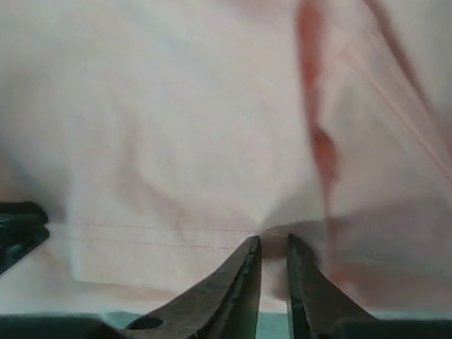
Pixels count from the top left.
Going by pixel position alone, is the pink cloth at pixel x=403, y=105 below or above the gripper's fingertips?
Above
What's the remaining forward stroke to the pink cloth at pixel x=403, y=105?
0.9 cm
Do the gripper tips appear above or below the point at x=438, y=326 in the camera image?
Above
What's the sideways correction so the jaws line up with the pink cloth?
Right by 3.6 cm
